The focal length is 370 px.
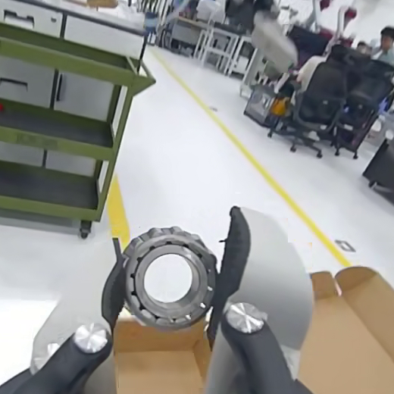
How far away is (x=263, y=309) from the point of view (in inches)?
3.69

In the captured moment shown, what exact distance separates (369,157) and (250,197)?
9.117 ft

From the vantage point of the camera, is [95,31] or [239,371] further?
[95,31]

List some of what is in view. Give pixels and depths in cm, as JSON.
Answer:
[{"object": "bearing", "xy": [167, 312], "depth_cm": 11.8}]

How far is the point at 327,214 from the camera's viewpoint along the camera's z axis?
9.153ft

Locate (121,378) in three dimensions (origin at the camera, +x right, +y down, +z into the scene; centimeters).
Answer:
(-10.5, 24.7, 46.3)

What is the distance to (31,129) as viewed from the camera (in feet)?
4.609

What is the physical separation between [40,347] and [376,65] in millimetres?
4539

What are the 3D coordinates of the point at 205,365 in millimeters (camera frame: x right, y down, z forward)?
(12, 245, 509)

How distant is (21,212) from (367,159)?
13.538 feet

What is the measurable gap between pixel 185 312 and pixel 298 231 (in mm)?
2366

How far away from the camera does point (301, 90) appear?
376.4 centimetres

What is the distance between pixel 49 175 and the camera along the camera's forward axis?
67.95 inches

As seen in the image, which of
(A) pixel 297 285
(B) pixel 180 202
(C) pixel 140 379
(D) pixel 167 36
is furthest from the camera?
(D) pixel 167 36

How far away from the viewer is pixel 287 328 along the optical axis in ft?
0.301

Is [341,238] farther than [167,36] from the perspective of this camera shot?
No

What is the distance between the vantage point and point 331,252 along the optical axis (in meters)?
2.296

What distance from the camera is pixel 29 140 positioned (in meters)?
1.386
